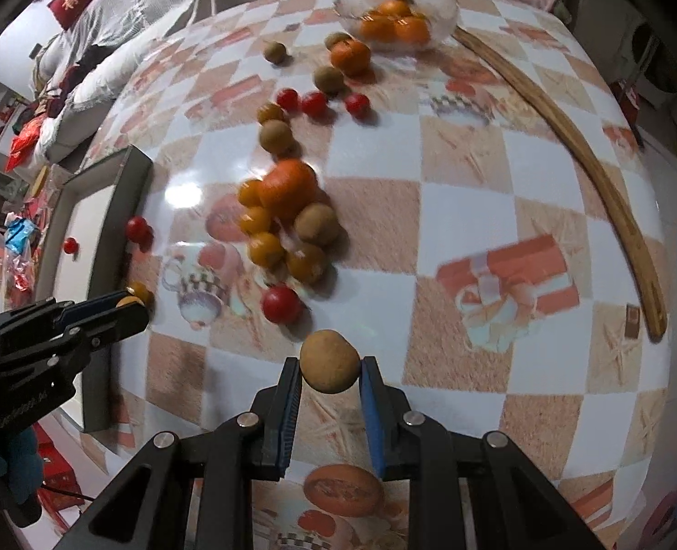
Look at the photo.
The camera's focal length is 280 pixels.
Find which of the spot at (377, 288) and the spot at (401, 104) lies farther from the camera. The spot at (401, 104) is further away.
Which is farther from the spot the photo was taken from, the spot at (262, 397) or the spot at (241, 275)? The spot at (241, 275), it's more distant.
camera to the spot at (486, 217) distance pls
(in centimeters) Somewhere near 16.0cm.
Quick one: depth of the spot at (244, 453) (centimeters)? The camera is 6.0cm from the spot at (244, 453).
